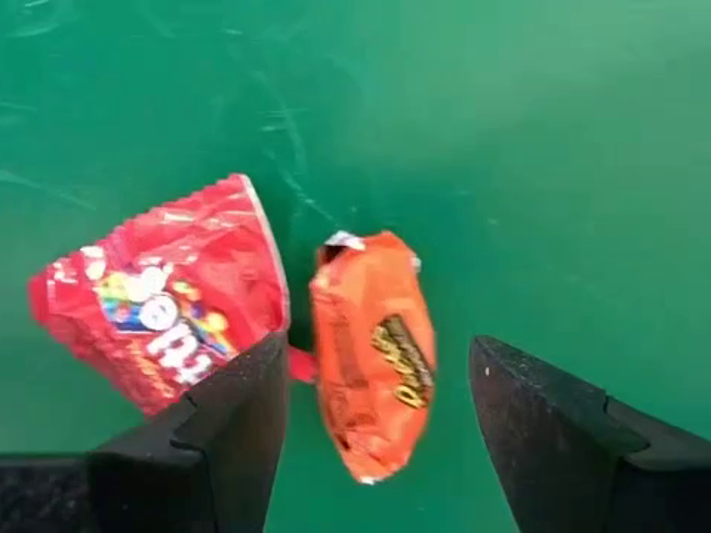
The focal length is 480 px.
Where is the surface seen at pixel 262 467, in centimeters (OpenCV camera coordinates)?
(-1.6, 3.6, 8.4)

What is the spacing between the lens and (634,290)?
17.2cm

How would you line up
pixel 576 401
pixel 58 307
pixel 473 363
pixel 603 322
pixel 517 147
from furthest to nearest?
1. pixel 603 322
2. pixel 517 147
3. pixel 58 307
4. pixel 473 363
5. pixel 576 401

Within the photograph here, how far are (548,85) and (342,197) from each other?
71mm

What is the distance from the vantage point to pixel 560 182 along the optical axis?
0.511ft

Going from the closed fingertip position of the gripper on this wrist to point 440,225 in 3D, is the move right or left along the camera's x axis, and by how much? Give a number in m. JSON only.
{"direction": "right", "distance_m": 0.021}

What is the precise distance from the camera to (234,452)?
2.68 inches

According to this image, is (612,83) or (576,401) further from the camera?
(612,83)

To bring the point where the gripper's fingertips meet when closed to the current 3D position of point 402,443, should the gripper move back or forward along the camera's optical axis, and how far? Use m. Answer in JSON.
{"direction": "forward", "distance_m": 0.032}

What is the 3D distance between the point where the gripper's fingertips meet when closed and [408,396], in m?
0.04

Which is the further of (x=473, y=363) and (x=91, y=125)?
(x=91, y=125)

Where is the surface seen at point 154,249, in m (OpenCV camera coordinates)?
(-0.055, -0.005, 0.130)

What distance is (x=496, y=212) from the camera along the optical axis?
0.510 ft

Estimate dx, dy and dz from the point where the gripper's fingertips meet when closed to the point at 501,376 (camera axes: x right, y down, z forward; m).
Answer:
(0.021, 0.001, -0.019)

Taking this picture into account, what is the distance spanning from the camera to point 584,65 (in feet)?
0.48

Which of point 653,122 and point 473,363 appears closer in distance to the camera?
point 473,363

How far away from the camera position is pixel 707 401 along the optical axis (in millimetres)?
191

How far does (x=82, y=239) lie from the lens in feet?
0.46

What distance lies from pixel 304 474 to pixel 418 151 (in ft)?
0.39

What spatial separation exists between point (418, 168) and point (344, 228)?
0.03 m

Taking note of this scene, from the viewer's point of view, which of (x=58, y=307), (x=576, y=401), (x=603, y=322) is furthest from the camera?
(x=603, y=322)

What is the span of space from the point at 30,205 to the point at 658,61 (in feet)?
0.63

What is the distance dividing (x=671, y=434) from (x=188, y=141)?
0.421 feet

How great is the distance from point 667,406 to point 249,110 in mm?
188

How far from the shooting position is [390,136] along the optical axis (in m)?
0.14

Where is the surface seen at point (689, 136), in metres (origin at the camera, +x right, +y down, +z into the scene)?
(0.108, -0.042, 0.158)

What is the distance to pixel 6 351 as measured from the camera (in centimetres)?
14.5
